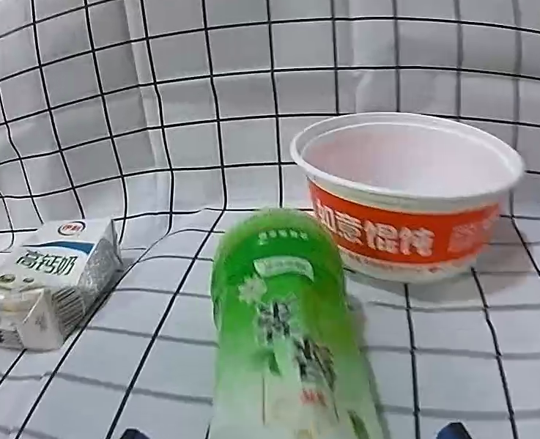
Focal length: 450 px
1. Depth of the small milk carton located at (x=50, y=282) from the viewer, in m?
Approximately 0.24 meters.
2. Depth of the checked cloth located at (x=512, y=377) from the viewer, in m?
Approximately 0.19 meters.
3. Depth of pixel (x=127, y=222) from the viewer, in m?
Approximately 0.37 meters.
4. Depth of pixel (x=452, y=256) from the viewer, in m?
Approximately 0.23 meters.
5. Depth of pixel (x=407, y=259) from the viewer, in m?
Approximately 0.24 meters.
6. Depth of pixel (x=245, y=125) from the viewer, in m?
Approximately 0.35 meters.
